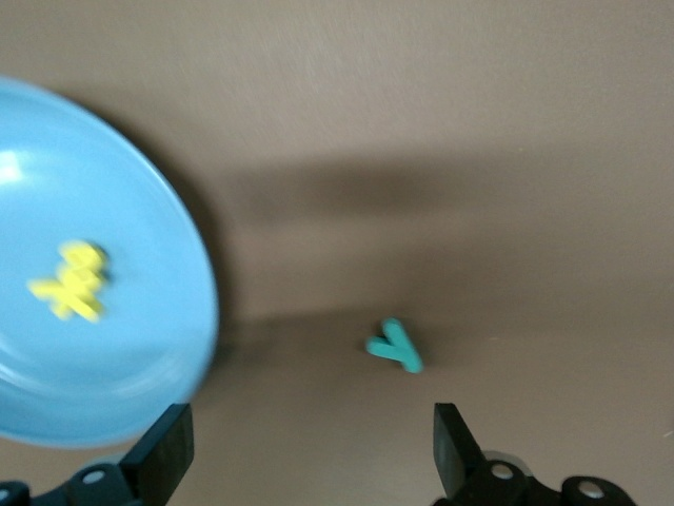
| fingertips to the blue plate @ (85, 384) | 6.4 inches |
